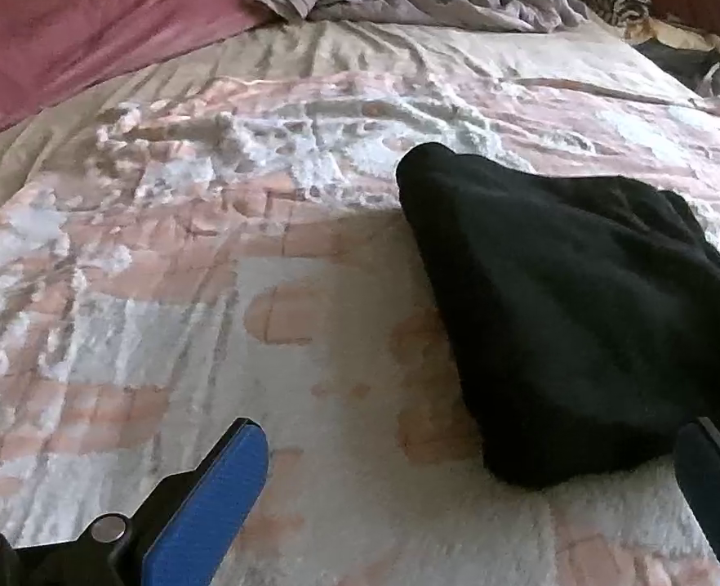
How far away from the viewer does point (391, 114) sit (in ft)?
1.67

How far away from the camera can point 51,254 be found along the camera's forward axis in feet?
1.12

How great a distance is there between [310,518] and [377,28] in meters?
0.85

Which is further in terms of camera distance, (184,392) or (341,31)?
(341,31)

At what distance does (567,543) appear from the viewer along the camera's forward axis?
0.613 ft

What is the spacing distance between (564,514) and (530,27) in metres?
0.95

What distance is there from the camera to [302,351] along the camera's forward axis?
28.0 cm

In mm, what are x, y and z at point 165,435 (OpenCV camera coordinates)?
(-103, 71, 240)

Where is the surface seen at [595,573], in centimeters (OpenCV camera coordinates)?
(9.5, 12.3, 17.6)

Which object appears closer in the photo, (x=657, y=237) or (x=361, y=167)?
(x=657, y=237)

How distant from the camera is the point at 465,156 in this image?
1.121ft

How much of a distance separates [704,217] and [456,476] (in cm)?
34.5

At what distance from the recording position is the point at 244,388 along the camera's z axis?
0.26m

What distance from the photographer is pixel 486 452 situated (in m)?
0.21

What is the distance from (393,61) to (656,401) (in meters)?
0.62

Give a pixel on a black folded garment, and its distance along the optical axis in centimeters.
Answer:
(592, 315), 22.1 centimeters

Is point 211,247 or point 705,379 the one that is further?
point 211,247

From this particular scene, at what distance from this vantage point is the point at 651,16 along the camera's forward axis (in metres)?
1.29
